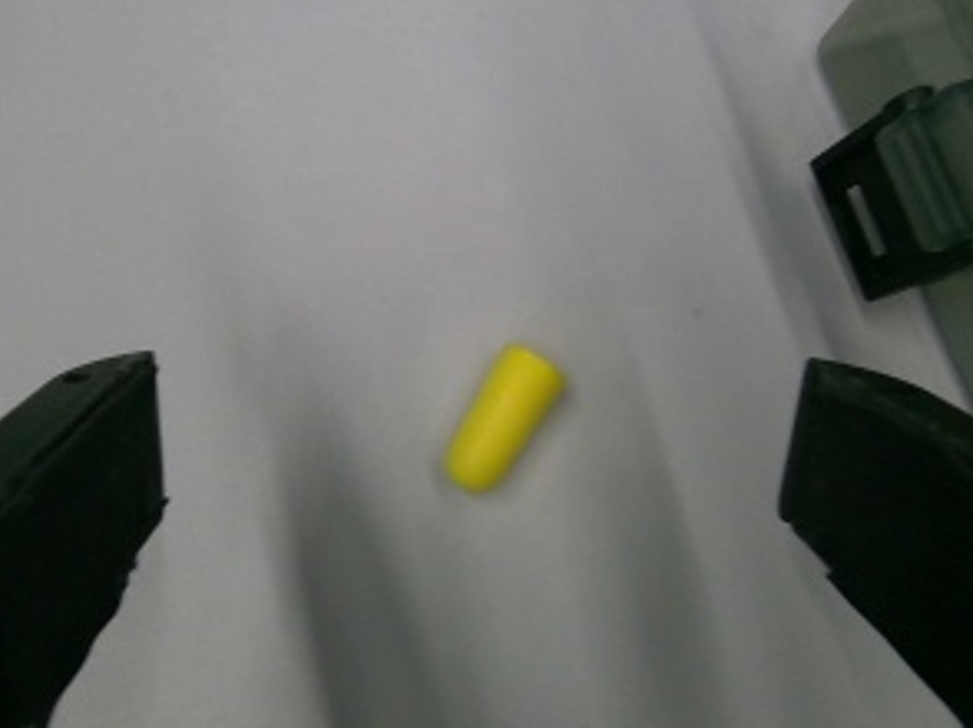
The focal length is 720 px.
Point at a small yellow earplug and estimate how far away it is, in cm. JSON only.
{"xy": [524, 382], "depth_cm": 11.7}
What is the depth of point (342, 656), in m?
0.120
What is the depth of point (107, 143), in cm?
14.2
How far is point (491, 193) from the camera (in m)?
0.136
